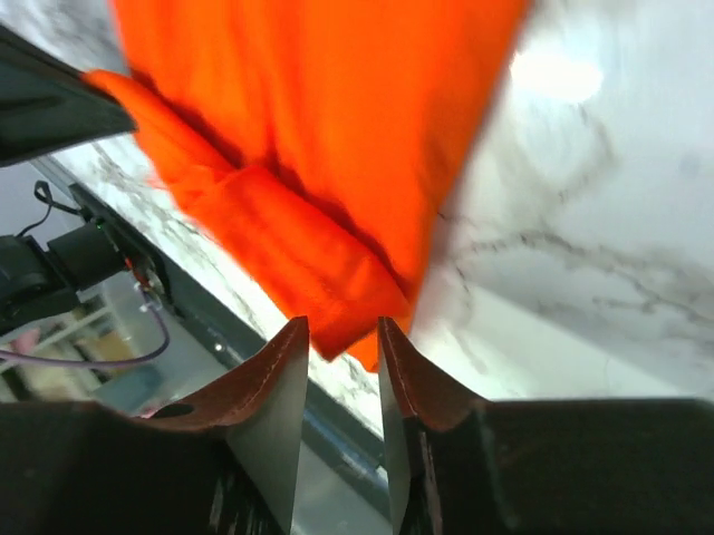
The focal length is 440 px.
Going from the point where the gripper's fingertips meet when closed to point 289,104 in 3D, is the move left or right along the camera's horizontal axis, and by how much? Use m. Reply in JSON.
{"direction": "left", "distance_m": 0.020}

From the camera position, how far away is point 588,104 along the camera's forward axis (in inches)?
3.96

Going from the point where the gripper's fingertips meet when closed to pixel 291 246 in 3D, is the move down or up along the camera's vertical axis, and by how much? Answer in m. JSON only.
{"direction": "up", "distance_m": 0.028}

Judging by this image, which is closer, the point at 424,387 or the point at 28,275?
the point at 424,387

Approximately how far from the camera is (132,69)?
0.238 metres

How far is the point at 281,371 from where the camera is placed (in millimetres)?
97

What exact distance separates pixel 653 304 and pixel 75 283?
497mm

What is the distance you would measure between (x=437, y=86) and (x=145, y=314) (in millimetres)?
613

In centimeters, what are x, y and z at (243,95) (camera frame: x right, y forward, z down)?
(-4.9, 18.3, -7.3)

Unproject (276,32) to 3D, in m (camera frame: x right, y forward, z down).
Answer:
(-0.028, 0.146, -0.080)

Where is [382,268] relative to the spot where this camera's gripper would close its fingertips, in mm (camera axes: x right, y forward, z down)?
(14, 14, -20)

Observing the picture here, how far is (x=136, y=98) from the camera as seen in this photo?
22.3 cm

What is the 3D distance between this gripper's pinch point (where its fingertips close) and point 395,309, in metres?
0.022

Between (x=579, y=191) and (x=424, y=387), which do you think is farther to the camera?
(x=579, y=191)

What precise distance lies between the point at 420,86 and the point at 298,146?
6.4 cm

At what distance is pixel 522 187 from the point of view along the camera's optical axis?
0.123 metres

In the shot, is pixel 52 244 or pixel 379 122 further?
pixel 52 244

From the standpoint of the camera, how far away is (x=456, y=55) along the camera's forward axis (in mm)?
110

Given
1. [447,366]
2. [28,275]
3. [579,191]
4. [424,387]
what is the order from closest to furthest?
[424,387], [579,191], [447,366], [28,275]

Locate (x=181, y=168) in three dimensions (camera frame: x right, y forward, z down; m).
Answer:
(-0.088, 0.213, -0.049)

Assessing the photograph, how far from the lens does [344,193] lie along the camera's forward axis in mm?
164

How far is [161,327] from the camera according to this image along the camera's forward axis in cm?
58.9

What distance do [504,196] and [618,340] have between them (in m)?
0.054

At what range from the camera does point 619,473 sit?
0.101 ft

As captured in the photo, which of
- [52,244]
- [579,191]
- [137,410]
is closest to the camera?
[579,191]

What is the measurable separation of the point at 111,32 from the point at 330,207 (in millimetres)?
188

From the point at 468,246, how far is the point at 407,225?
0.071 feet
